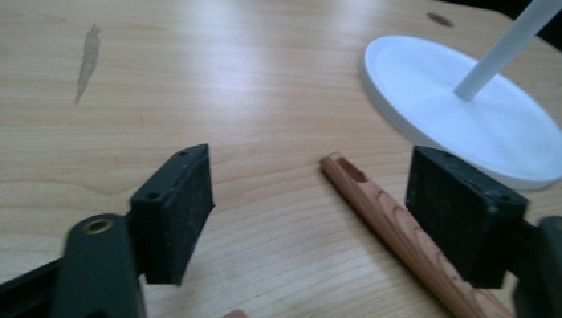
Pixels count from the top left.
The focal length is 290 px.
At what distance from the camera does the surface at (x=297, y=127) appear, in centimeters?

20.5 cm

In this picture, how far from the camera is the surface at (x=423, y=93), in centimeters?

26.6 cm

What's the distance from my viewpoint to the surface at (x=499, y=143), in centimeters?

24.5 cm

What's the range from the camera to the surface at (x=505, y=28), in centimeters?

53.2 cm

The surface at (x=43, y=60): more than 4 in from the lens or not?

yep

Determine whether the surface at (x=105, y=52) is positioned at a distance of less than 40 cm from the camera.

yep

